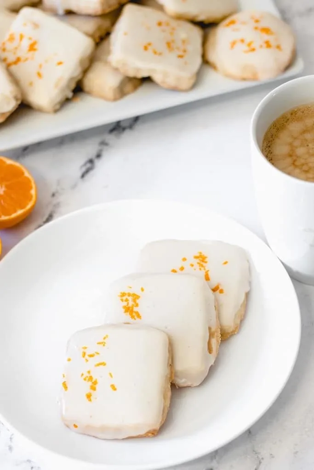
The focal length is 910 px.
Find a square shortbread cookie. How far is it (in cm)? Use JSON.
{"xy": [207, 268], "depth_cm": 57.9}
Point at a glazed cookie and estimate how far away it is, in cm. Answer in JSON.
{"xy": [117, 381], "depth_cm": 51.8}
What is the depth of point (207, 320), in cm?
54.5
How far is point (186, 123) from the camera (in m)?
0.735
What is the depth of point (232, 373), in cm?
54.5
